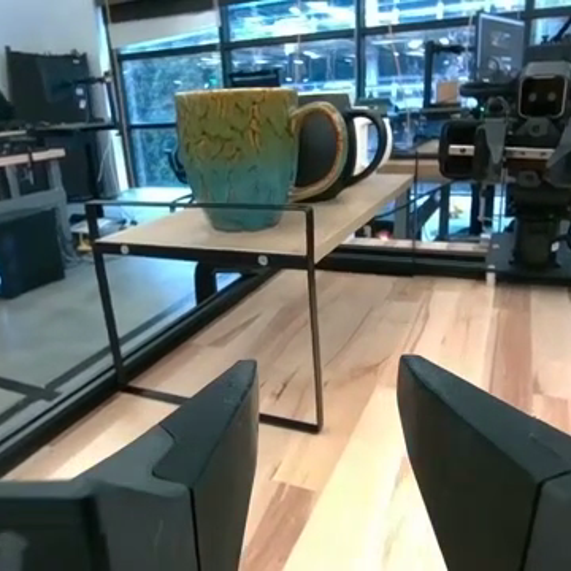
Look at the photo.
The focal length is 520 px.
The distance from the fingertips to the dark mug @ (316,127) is 33.2 cm.
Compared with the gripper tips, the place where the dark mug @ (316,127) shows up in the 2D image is higher.
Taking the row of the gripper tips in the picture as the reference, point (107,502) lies below it.
